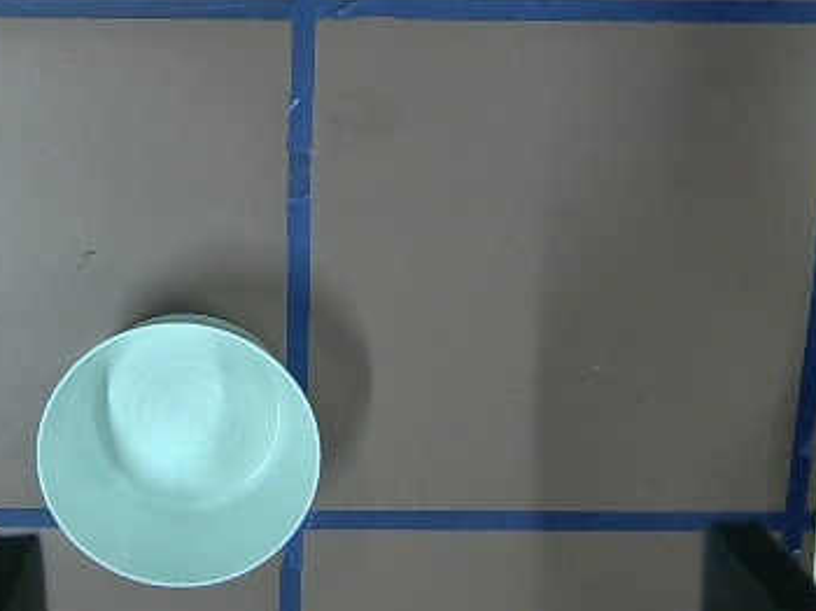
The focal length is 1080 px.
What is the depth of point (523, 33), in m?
0.466
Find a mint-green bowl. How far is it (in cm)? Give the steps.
Location: (176, 434)
Opposite edges: (82, 358), (275, 551)
Size in the image = sqrt((275 - 82)^2 + (551 - 358)^2) = 273 px
True size: about 11.7 cm
Distance from the camera = focal length * true size / size in the image = 1080 * 11.7 / 273 = 46.3 cm
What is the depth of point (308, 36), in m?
0.466
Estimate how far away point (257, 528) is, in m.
0.476
